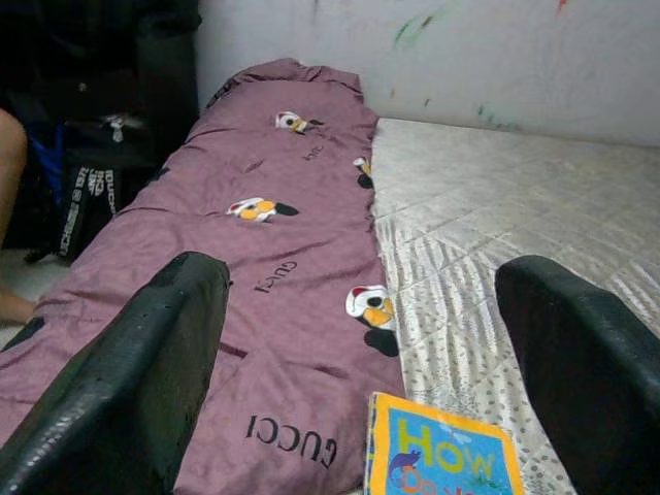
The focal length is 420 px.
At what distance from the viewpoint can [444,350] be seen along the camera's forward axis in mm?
568

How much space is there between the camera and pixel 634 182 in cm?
113.7

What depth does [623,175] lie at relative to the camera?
117.3 centimetres

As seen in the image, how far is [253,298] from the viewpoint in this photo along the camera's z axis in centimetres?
58.7

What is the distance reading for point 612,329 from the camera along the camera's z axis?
6.7 cm

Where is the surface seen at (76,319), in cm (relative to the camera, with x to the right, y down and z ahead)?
(-32.4, 9.6, 53.4)

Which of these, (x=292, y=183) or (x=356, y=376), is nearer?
(x=356, y=376)

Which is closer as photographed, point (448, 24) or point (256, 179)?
point (256, 179)

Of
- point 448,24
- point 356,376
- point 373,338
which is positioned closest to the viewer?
point 356,376

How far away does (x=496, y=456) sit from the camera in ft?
1.449

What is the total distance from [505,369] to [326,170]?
0.569 meters

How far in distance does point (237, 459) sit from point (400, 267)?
43.6 cm

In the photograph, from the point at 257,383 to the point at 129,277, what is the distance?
0.958 ft

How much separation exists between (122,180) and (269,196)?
0.531 metres

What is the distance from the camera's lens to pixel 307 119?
1.181 metres

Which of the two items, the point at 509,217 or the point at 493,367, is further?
the point at 509,217

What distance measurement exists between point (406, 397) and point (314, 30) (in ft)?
3.852

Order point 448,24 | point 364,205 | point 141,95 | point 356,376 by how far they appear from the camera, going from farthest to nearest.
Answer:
1. point 448,24
2. point 141,95
3. point 364,205
4. point 356,376

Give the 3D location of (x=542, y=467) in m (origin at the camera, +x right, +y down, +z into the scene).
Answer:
(0.227, 0.238, 0.445)

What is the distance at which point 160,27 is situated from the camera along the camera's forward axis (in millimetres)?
1003

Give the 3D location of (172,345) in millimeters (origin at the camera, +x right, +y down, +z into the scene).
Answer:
(-26, 17, 68)

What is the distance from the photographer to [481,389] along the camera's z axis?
0.520 metres

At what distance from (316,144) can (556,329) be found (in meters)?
1.021
